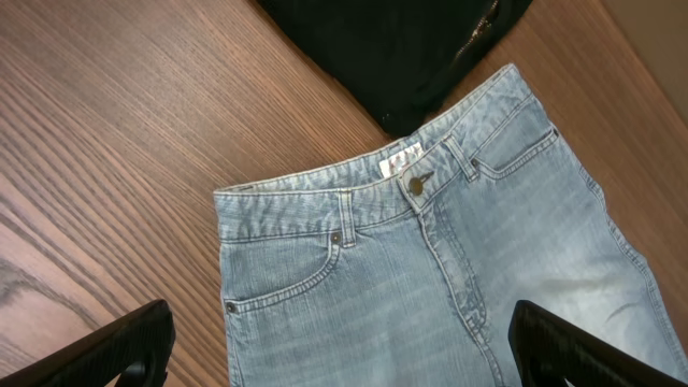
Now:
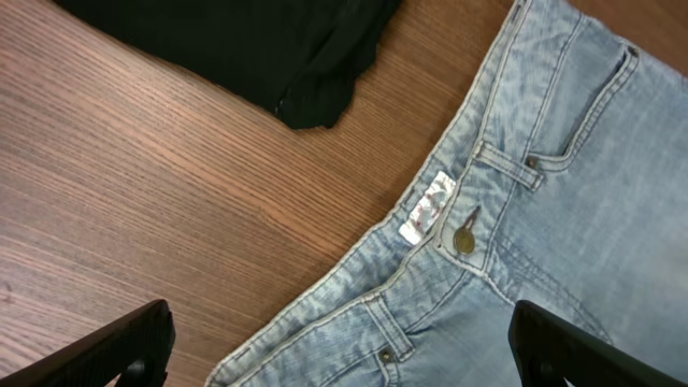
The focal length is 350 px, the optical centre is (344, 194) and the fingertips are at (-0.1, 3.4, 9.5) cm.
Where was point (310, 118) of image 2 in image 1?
[398, 128]
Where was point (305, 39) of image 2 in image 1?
[414, 84]
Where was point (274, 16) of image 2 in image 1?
[401, 68]
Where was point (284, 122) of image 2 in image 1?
[383, 127]
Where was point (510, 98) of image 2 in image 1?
[475, 118]
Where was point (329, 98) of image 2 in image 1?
[412, 119]
